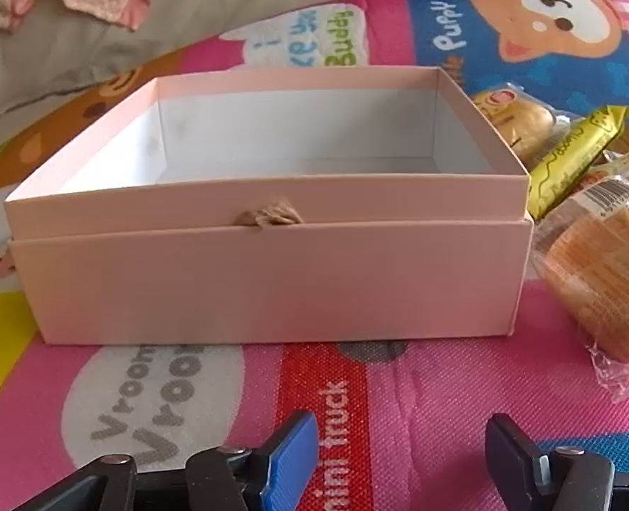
Identify the one closer to the camera: the spot at (480, 65) or the box seen at (270, 228). Use a full sentence.
Answer: Between the spot at (480, 65) and the box seen at (270, 228), the one that comes first in depth is the box seen at (270, 228).
Distance of the spot at (547, 355) from the lens? Measure in centimetres. Use a full sentence.
Answer: The distance between the lens and the spot at (547, 355) is 18 centimeters.
The spot at (344, 144) is it farther from camera than the spot at (528, 316)? Return a boolean.
Answer: true
